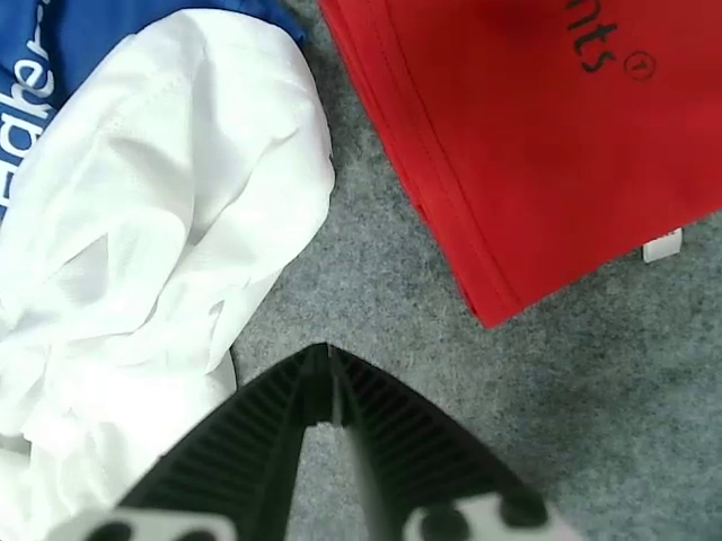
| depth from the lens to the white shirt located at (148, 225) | 168 millimeters. |
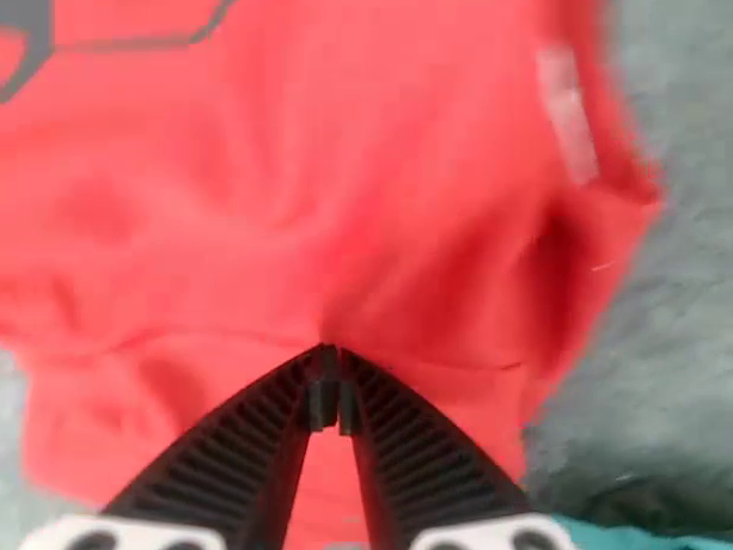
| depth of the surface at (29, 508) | 176 millimeters. |
